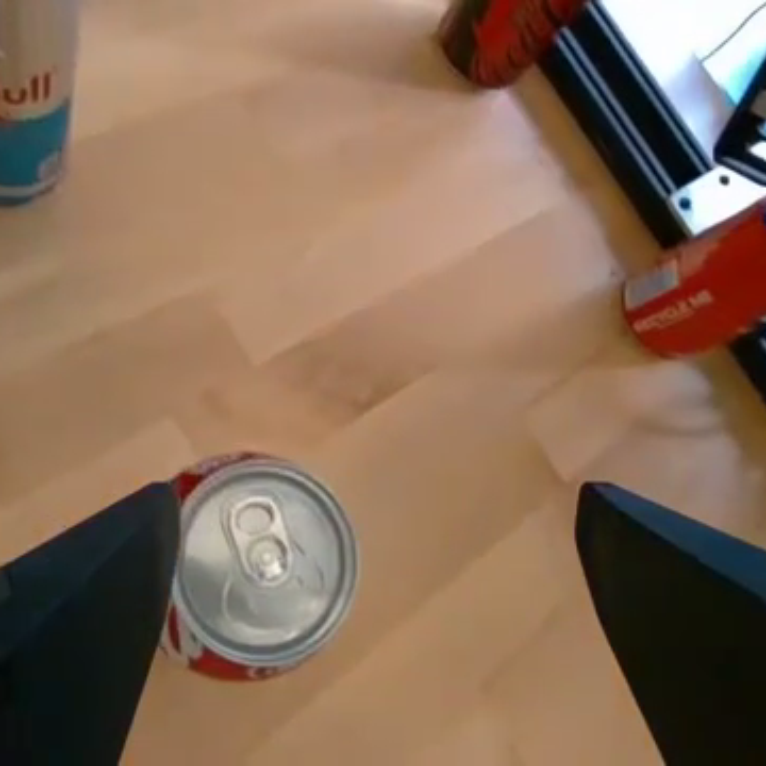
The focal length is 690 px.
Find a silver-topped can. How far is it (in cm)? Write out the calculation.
Pixel: (269, 567)
Opposite edges: (254, 679), (272, 459)
Size in pixels = sqrt((272 - 254)^2 + (679 - 459)^2) = 221 px
Real size: about 5.1 cm
Distance from the camera = focal length * real size / size in pixels = 690 * 5.1 / 221 = 15.9 cm
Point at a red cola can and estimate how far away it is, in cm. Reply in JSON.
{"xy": [760, 267], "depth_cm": 31.1}
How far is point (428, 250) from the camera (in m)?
0.357
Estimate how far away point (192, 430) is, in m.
0.293
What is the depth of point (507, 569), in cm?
32.3
